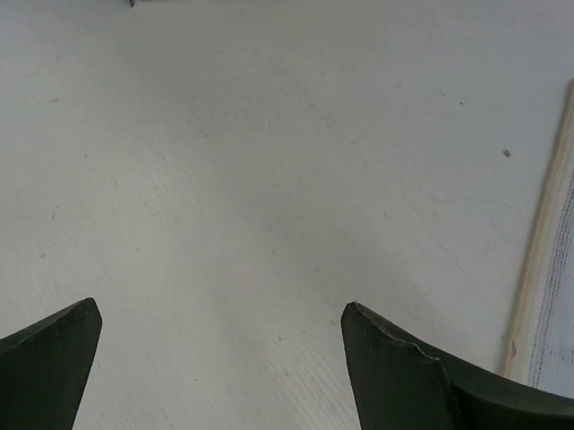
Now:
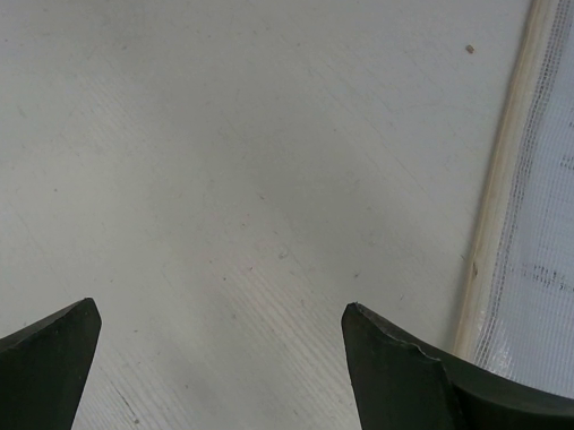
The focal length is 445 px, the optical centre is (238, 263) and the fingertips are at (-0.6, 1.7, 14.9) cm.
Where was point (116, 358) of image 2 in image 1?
[177, 403]
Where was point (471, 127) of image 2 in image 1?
[509, 220]
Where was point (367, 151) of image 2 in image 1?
[413, 235]
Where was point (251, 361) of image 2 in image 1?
[300, 417]
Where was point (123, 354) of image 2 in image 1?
[184, 400]
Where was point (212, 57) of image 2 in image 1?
[279, 147]
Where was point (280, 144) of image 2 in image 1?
[335, 223]
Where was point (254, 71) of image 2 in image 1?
[315, 161]
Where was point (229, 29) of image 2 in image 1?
[295, 126]
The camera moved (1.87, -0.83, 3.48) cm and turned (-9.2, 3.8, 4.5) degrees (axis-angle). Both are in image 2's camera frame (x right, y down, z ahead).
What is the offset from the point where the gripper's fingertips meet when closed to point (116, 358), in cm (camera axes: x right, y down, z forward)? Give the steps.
Same point in image 1: (177, 403)
Lens distortion: small
Without the rotation = (177, 403) rotated by (9.2, -3.8, -4.5) degrees = (158, 334)
Parallax in x = 158 - 116 = 42 px
Pixels from centre = 158 - 238 = -80 px
Depth = (focal length * move right - pixels from centre * move ahead) / parallax = (445 * 1.87 - (-80) * 3.48) / 42 = (832.15 - (-278.4)) / 42 = 1110.55 / 42 = 26.4 cm
Right of the camera = (x - centre x) * depth / focal length = (116 - 238) * 26.4 / 445 = -7.2 cm
Down from the camera = (y - centre y) * depth / focal length = (358 - 263) * 26.4 / 445 = 5.6 cm
From the fingertips = (right, down, depth) - fingertips = (-7.2, 5.6, 26.4) - (-0.6, 1.7, 14.9) = (-6.6, 3.9, 11.5) cm
Between the fingers? no
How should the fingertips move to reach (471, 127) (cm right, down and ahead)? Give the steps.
Same point in image 1: (509, 220)
Lens distortion: small
Without the rotation = (509, 220) rotated by (9.2, -3.8, -4.5) degrees = (471, 129)
Parallax in y = 129 - 127 = 2 px, too small to triangulate
Depth by eye: about 29.2 cm
Right of the camera: about 15.5 cm
Down from the camera: about -9.1 cm
From the fingertips = (right, down, depth) - fingertips = (15.5, -9.1, 29.2) - (-0.6, 1.7, 14.9) = (16.1, -10.8, 14.3) cm
Between the fingers? no
